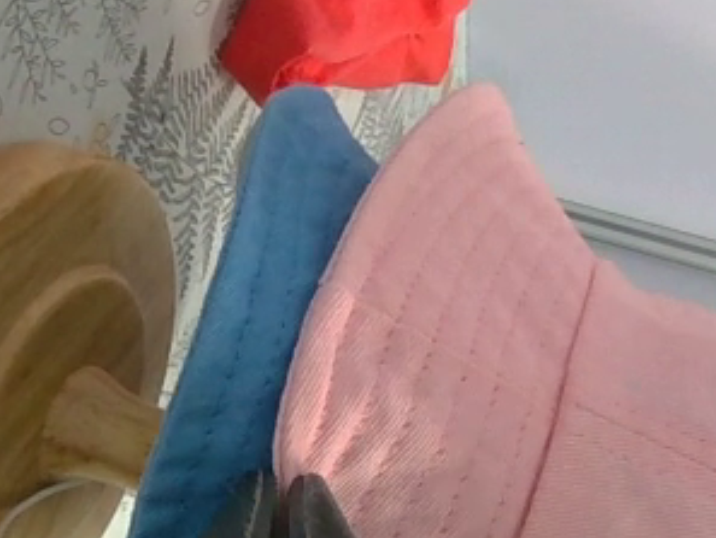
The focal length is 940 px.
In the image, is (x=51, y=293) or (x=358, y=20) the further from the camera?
(x=358, y=20)

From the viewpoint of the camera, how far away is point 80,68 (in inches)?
10.79

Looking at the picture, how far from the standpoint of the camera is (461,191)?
0.632 ft

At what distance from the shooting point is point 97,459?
0.251 meters

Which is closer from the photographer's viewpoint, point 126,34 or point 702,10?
point 126,34

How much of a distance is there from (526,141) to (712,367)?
798 mm

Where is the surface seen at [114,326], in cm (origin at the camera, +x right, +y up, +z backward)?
(-7.3, -1.7, -27.7)

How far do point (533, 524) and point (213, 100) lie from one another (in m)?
0.242

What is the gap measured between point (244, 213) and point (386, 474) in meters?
0.050

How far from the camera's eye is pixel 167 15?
1.039 ft

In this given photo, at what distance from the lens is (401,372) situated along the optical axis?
163 mm

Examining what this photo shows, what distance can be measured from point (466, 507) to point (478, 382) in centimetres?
2.4

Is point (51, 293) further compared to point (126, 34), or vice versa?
point (126, 34)

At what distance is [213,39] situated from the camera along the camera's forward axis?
355 millimetres

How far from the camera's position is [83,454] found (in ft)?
0.824

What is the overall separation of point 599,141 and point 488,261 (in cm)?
78.6

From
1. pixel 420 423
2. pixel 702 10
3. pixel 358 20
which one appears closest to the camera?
pixel 420 423

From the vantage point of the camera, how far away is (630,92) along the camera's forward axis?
844 mm

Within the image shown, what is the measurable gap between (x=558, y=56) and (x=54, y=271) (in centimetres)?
66.1

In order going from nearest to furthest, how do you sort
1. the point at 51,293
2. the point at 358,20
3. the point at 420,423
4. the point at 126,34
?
1. the point at 420,423
2. the point at 51,293
3. the point at 126,34
4. the point at 358,20

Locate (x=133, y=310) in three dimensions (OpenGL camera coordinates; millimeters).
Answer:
(-69, -13, -286)

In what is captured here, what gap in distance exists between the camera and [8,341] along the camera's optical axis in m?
0.229

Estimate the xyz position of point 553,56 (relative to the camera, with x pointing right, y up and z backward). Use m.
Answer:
(0.165, 0.178, -0.833)
